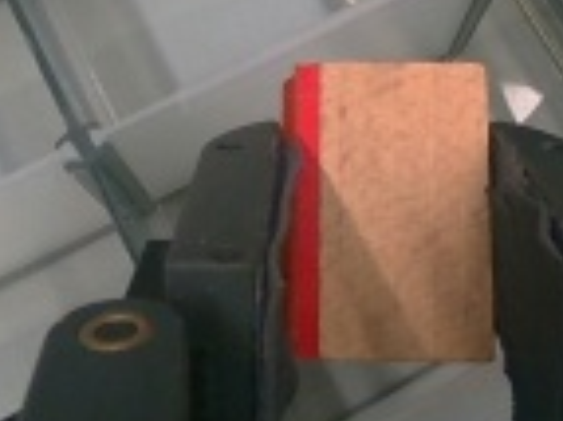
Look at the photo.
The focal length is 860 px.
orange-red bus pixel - no orange-red bus in this image
